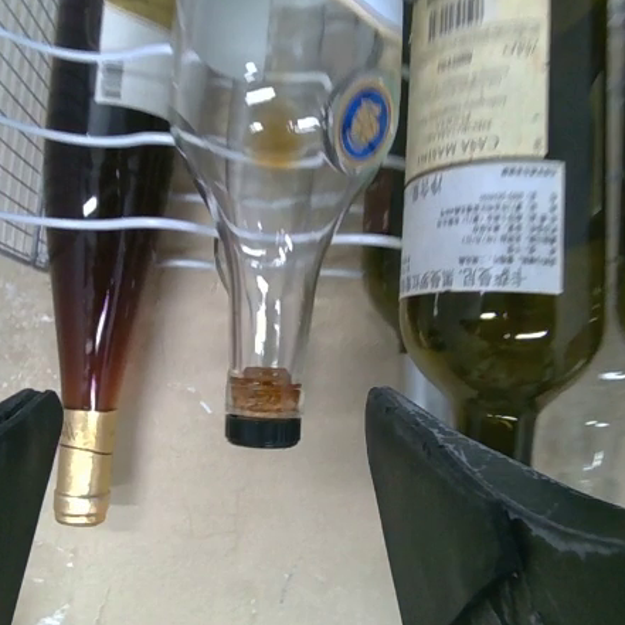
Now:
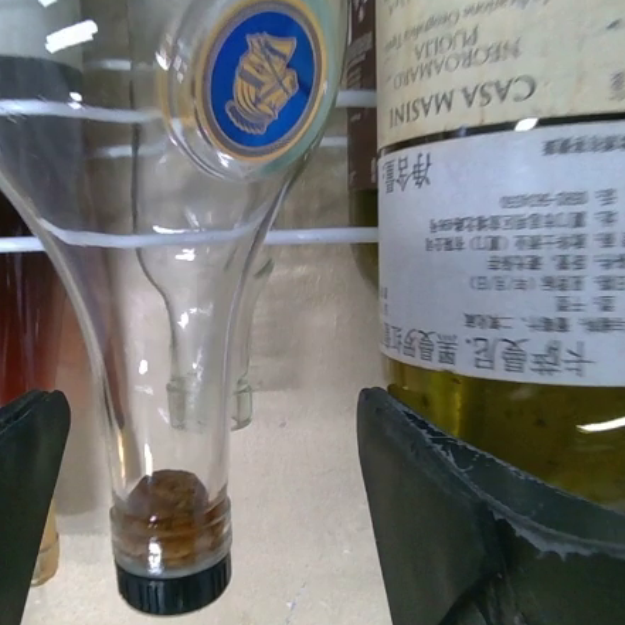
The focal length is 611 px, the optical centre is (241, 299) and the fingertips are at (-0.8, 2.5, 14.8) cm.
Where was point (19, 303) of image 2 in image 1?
[117, 293]
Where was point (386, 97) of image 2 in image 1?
[415, 150]
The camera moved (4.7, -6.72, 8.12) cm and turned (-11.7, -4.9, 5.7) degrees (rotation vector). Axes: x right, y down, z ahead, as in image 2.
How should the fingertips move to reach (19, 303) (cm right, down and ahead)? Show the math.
Same point in image 1: (117, 293)
Lens distortion: small
Corrected for the turn = (117, 293) rotated by (11.7, 4.9, -5.7) degrees = (162, 177)
Parallax in x = 162 - 19 = 143 px
Pixels from centre = 162 - 241 = -79 px
Depth = (focal length * move right - pixels from centre * move ahead) / parallax = (611 * 4.7 - (-79) * 8.12) / 143 = (2871.7 - (-641.48)) / 143 = 3513.18 / 143 = 24.6 cm
Right of the camera = (x - centre x) * depth / focal length = (19 - 241) * 24.6 / 611 = -8.9 cm
Down from the camera = (y - centre y) * depth / focal length = (303 - 299) * 24.6 / 611 = 0.2 cm
Offset = (right, down, depth) - fingertips = (-8.9, 0.2, 24.6) - (-0.8, 2.5, 14.8) = (-8.1, -2.3, 9.8) cm
Is that point where the fingertips would close? no
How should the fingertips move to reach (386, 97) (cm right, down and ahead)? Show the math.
Same point in image 1: (415, 150)
Lens distortion: small
Corrected for the turn = (415, 150) rotated by (11.7, 4.9, -5.7) degrees = (465, -20)
Parallax in y = -20 - 97 = -117 px
Pixels from centre = -20 - 299 = -319 px
Depth = (focal length * move down - pixels from centre * move ahead) / parallax = (611 * (-6.72) - (-319) * 8.12) / (-117) = (-4105.92 - (-2590.28)) / (-117) = -1515.64 / (-117) = 13.0 cm
Right of the camera = (x - centre x) * depth / focal length = (386 - 241) * 13.0 / 611 = 3.1 cm
Down from the camera = (y - centre y) * depth / focal length = (97 - 299) * 13.0 / 611 = -4.3 cm
Offset = (right, down, depth) - fingertips = (3.1, -4.3, 13.0) - (-0.8, 2.5, 14.8) = (3.9, -6.8, -1.8) cm
Is that point where the fingertips would close? no
